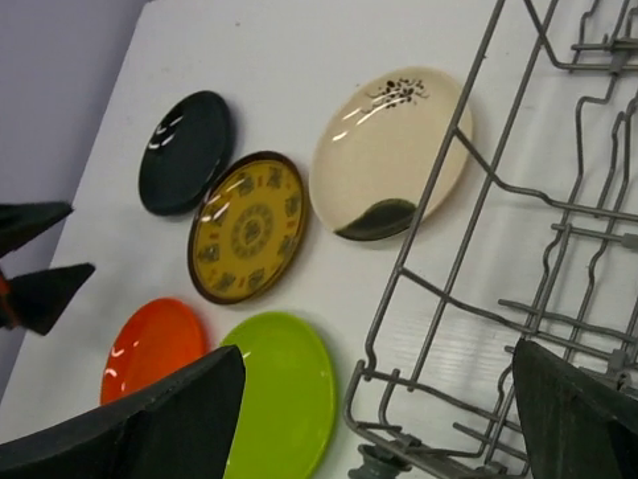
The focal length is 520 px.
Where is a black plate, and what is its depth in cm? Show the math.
Position in the image: (189, 147)
Edge pixels: (146, 207), (224, 102)
Size in pixels = √((224 - 146)² + (207 - 102)²) = 131 px
True size ≈ 14.6 cm
Distance from the camera = focal length × true size / size in pixels = 520 × 14.6 / 131 = 58.0 cm
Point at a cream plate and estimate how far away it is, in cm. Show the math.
Position in the image: (381, 143)
Edge pixels: (344, 235), (408, 68)
Size in pixels = √((408 - 344)² + (235 - 68)²) = 179 px
True size ≈ 14.7 cm
Distance from the camera = focal length × true size / size in pixels = 520 × 14.7 / 179 = 42.7 cm
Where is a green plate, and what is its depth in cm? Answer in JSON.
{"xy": [285, 421], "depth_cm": 40.1}
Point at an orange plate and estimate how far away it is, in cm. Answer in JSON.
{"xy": [163, 336], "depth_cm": 51.3}
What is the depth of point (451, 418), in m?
0.336
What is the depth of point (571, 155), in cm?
34.1
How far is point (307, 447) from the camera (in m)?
0.382
